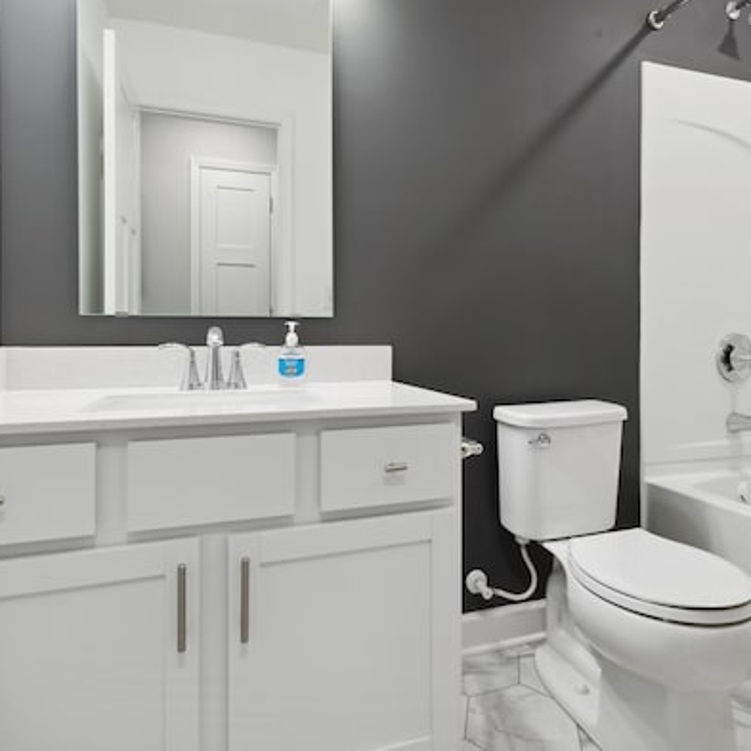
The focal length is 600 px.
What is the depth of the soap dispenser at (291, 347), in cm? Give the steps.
Edges: (292, 320), (291, 381)
Real span: about 16.4 cm
Span in the image = sqrt((292 - 291)^2 + (381 - 320)^2) = 61 px
Distance = focal length * real span / span in the image = 600 * 16.4 / 61 = 161.3 cm
